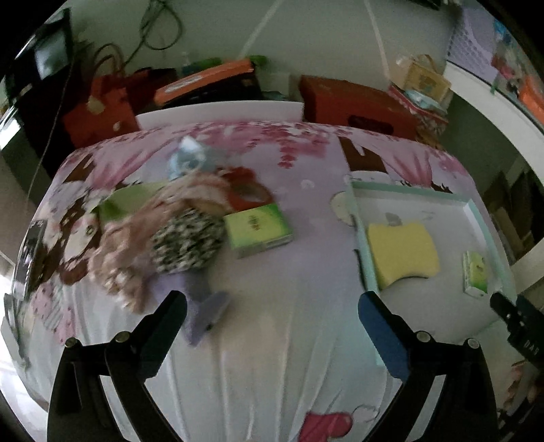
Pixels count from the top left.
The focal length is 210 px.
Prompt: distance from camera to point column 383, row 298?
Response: 7.9 inches

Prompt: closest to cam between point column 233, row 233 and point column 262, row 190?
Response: point column 233, row 233

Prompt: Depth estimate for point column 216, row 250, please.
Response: 8.9 inches

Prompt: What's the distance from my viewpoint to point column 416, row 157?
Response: 14.4 inches

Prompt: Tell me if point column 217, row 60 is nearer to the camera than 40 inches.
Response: yes

